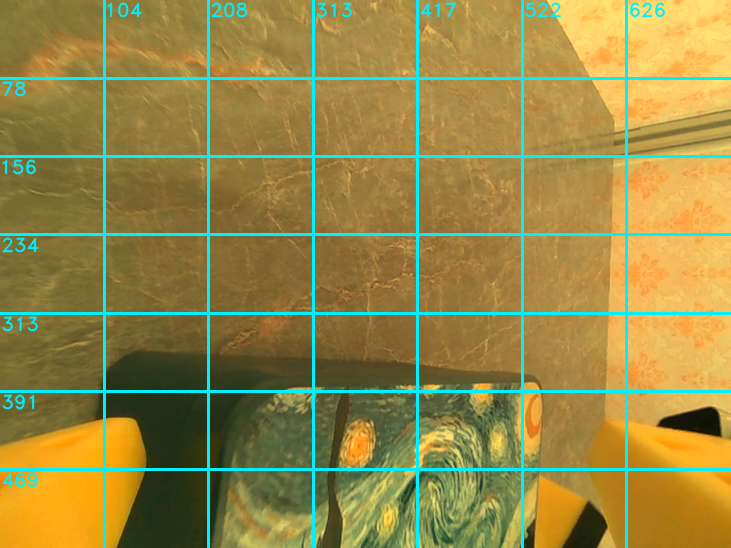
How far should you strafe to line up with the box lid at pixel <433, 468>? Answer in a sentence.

The TCP must translate sideways to align with the box lid at pixel <433, 468>, by 2.1 cm to the right.

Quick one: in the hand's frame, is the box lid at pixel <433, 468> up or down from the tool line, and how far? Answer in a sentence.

On the wrist cam picture, the box lid at pixel <433, 468> is away from where the fingers aim, vertically, by 4.4 cm down.

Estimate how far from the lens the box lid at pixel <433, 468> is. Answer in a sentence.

In this image, the depth of the box lid at pixel <433, 468> is roughly 14.1 cm.

